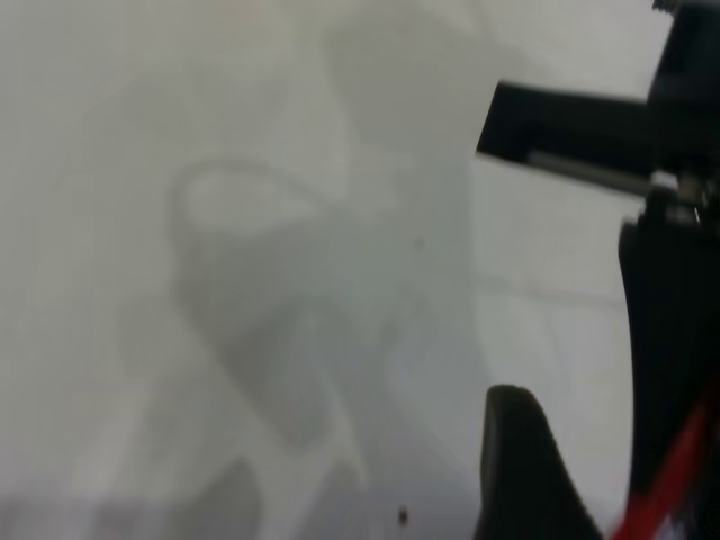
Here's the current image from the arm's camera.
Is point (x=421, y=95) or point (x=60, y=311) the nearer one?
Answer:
point (x=60, y=311)
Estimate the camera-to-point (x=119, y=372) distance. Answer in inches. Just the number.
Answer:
9
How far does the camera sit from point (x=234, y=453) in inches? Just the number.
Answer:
9
